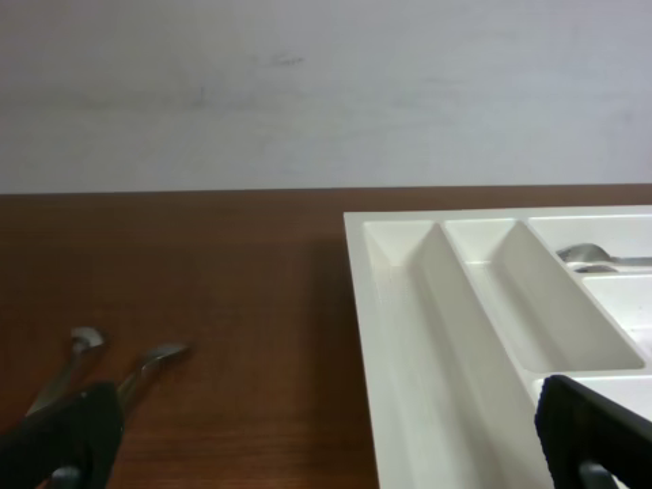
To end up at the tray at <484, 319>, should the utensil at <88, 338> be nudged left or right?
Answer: right
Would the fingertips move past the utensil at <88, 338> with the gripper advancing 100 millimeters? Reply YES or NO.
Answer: NO
